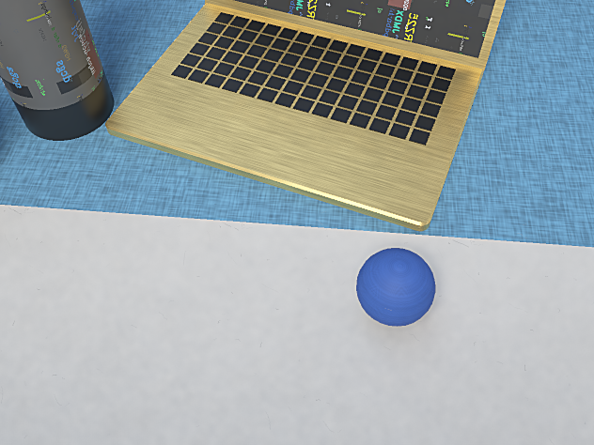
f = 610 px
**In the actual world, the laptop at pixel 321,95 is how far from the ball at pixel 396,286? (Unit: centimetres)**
Roughly 24.6 cm

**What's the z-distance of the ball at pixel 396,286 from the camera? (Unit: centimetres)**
Roughly 41.4 cm

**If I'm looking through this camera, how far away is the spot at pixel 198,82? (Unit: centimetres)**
Roughly 60.5 cm

